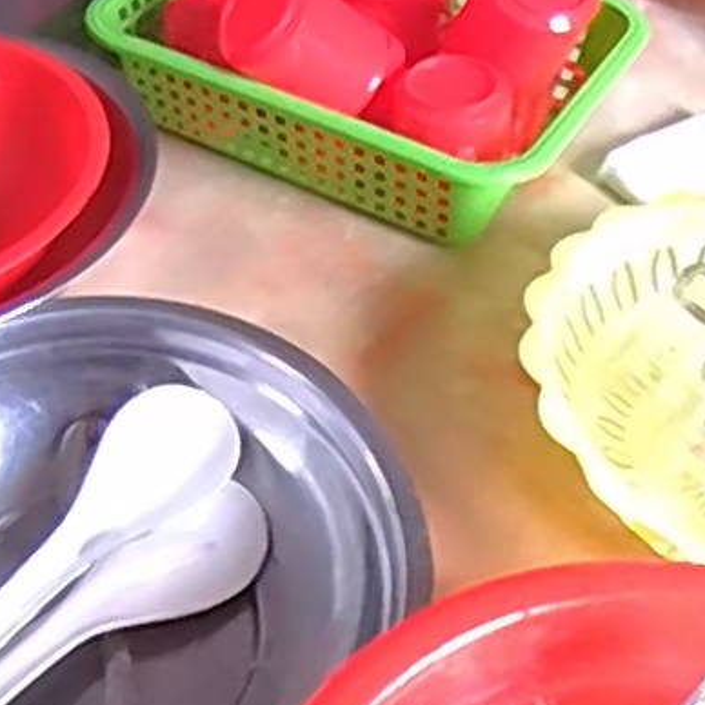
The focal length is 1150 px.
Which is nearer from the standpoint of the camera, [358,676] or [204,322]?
[358,676]

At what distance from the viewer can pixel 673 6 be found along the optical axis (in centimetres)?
90.8

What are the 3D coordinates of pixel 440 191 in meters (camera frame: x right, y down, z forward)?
(0.048, -0.088, 0.633)

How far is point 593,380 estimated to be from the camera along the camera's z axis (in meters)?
0.584

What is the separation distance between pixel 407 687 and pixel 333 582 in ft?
0.293

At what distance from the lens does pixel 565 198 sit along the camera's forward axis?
0.715 m

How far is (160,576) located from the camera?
0.482 m

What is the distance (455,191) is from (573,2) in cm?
13.1

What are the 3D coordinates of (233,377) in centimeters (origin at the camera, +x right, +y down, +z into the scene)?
(-5.6, 1.1, 53.3)

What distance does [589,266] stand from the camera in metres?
0.582

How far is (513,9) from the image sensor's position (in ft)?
2.135

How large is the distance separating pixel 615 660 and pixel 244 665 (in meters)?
0.148

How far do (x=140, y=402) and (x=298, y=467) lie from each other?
78 millimetres

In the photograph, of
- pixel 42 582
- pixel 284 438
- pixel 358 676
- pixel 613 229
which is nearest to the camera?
pixel 358 676

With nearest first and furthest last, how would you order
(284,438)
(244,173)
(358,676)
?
(358,676), (284,438), (244,173)

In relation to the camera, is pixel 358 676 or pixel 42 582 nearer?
pixel 358 676

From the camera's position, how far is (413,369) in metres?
0.611

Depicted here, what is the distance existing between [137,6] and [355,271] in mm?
236

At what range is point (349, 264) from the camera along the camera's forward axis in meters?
0.660

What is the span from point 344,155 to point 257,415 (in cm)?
19.0

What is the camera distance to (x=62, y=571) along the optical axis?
472 mm

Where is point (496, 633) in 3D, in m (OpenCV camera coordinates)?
(0.047, 0.094, 0.406)
